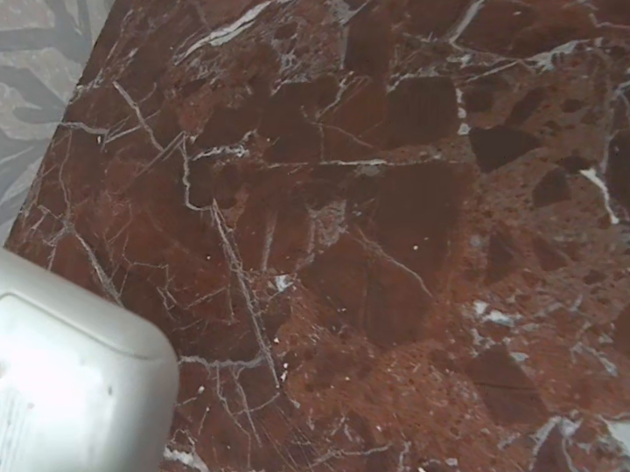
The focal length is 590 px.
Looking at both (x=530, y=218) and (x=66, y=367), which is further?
(x=530, y=218)

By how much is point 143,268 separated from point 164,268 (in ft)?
0.075

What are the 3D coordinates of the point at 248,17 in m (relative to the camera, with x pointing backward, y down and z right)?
(-0.475, -0.162, -0.056)

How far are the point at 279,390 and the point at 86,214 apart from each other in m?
0.272

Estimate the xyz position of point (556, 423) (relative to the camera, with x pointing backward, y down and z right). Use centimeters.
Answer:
(-26.5, 6.8, 8.6)

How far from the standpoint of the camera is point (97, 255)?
470 mm

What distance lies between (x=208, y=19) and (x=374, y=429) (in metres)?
0.354

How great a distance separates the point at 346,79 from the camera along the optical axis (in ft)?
1.285

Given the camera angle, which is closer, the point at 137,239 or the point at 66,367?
the point at 66,367

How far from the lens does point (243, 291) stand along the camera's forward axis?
37.0 cm

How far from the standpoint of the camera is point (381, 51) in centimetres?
38.6

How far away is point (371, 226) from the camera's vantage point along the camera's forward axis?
34.1 cm

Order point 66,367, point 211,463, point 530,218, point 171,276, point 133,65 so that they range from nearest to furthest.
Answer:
point 66,367 → point 530,218 → point 211,463 → point 171,276 → point 133,65

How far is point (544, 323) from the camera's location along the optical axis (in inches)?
11.07

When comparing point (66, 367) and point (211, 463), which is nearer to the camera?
point (66, 367)

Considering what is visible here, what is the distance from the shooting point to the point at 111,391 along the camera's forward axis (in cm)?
9.2

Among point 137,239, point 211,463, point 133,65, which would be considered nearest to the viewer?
point 211,463

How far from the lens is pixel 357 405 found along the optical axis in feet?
1.007

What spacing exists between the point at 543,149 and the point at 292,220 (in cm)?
13.1

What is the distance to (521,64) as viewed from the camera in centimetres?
33.4

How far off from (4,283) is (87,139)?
49.5 centimetres

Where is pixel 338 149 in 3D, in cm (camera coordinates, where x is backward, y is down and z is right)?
(-37.4, -4.8, 0.9)

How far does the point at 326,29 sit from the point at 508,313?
22.0 cm
